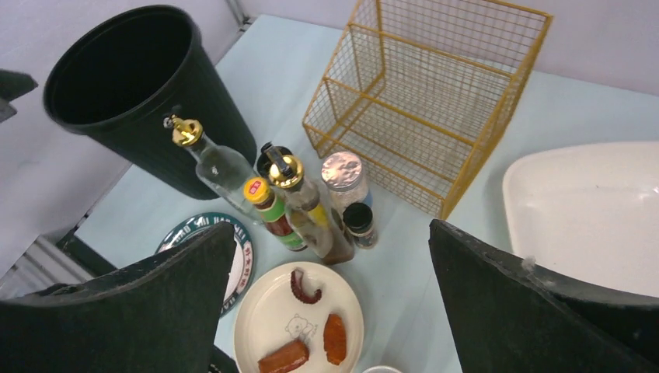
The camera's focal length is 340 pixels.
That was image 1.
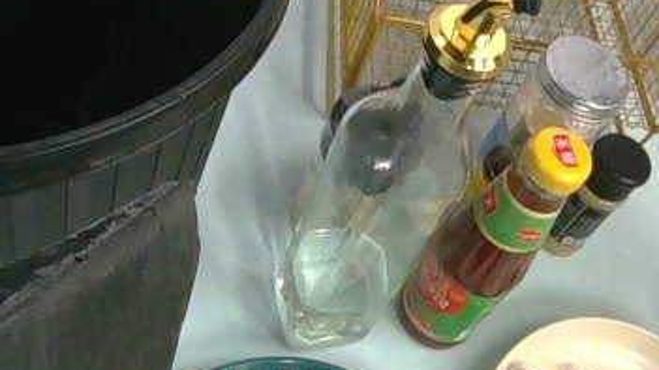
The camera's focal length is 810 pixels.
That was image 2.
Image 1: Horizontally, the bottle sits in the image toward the left.
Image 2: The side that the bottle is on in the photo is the right.
